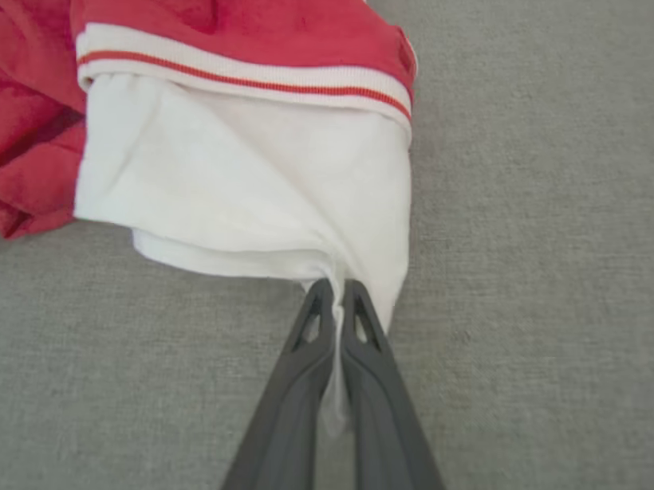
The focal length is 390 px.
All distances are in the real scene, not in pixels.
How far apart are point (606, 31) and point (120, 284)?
0.913 ft

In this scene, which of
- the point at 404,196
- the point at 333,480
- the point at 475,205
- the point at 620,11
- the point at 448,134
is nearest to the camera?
the point at 333,480

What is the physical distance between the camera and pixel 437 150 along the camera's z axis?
0.178 m

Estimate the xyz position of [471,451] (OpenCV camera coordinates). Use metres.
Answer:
(0.047, 0.068, 0.121)

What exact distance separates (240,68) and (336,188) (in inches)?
2.51

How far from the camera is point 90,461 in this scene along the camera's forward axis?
140 millimetres

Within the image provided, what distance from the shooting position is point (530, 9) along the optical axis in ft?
0.746

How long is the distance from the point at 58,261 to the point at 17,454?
81mm

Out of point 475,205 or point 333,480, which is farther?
point 475,205

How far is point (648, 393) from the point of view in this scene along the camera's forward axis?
11.9 cm

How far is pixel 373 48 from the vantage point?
0.154 metres

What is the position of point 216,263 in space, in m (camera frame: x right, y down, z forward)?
(-0.040, 0.007, 0.143)

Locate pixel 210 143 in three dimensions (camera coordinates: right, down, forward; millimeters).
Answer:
(-42, -36, 142)

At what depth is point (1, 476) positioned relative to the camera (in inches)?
5.61

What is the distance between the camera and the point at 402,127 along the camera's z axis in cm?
15.3

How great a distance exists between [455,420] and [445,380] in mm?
13

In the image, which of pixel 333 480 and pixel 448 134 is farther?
pixel 448 134

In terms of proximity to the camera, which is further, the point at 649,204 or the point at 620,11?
the point at 620,11

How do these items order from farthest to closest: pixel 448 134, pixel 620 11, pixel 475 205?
pixel 620 11 → pixel 448 134 → pixel 475 205

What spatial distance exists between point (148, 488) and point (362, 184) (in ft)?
0.429

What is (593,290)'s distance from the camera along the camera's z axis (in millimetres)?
138

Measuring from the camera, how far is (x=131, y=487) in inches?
5.25

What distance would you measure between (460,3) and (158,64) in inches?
7.40
